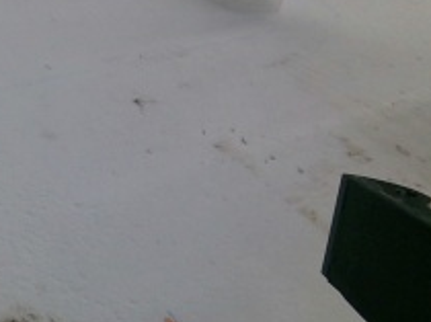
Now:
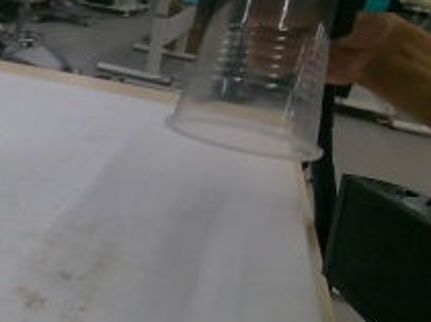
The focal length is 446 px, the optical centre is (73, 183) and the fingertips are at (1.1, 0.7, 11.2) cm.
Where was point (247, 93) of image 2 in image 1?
out of view
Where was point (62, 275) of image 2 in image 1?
[397, 148]
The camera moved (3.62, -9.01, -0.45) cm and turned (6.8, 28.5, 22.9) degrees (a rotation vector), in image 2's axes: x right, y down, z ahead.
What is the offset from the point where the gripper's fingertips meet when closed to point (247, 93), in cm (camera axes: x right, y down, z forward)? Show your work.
Match in image 1: out of view, so can't triangulate
Depth: about 17.5 cm
Right of the camera = (x - centre x) * depth / focal length = (247 - 73) * 17.5 / 446 = 6.8 cm
Down from the camera = (y - centre y) * depth / focal length = (93 - 183) * 17.5 / 446 = -3.5 cm
Offset = (right, down, depth) - fingertips = (6.8, -3.5, 17.5) - (1.1, 0.7, 11.2) = (5.7, -4.2, 6.3) cm
Between the fingers? no
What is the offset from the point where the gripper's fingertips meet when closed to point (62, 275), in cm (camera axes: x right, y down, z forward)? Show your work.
Match in image 1: (397, 148)
Lens distortion: small
Corrected for the turn = (397, 148) rotated by (-6.8, -28.5, -22.9) degrees = (114, 141)
Shift in y = 141 - 275 = -134 px
Pixels from centre = 141 - 183 = -42 px
Depth = (focal length * move down - pixels from centre * move ahead) / shift = (446 * (-9.01) - (-42) * (-0.45)) / (-134) = (-4018.46 - 18.9) / (-134) = -4037.36 / (-134) = 30.1 cm
Right of the camera = (x - centre x) * depth / focal length = (62 - 73) * 30.1 / 446 = -0.7 cm
Down from the camera = (y - centre y) * depth / focal length = (275 - 183) * 30.1 / 446 = 6.2 cm
Offset = (right, down, depth) - fingertips = (-0.7, 6.2, 30.1) - (1.1, 0.7, 11.2) = (-1.8, 5.5, 18.9) cm
Between the fingers? no
